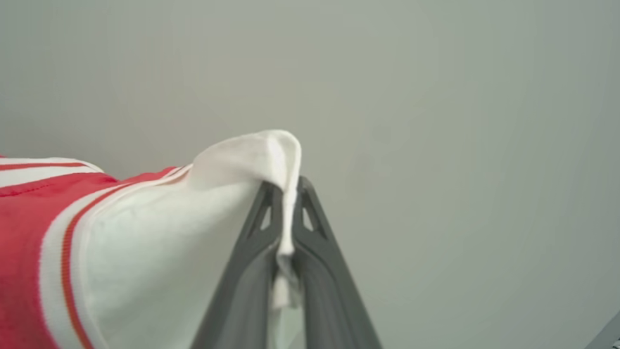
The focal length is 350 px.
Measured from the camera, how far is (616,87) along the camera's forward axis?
0.338 metres

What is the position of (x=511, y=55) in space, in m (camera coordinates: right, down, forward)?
(0.186, -0.111, 0.331)

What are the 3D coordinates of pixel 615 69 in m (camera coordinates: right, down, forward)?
(0.283, -0.098, 0.334)

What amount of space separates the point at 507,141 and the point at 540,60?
0.261 feet

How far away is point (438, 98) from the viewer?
349mm

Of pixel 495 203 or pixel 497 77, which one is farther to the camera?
pixel 495 203

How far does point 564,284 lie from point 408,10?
32.8cm

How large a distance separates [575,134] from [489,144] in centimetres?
7.8

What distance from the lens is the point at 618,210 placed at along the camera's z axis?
14.34 inches

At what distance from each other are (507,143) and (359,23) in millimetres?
188

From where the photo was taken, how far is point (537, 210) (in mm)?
374

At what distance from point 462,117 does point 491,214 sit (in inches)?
4.37

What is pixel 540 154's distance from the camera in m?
0.356

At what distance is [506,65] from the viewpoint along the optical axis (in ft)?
1.094

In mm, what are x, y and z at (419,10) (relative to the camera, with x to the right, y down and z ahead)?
(102, -154, 325)

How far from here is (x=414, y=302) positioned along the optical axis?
1.409 feet

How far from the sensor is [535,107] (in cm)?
34.4

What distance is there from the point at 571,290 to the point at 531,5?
0.292 m

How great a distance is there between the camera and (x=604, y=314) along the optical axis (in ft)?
1.280

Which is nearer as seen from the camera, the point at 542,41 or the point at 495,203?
the point at 542,41
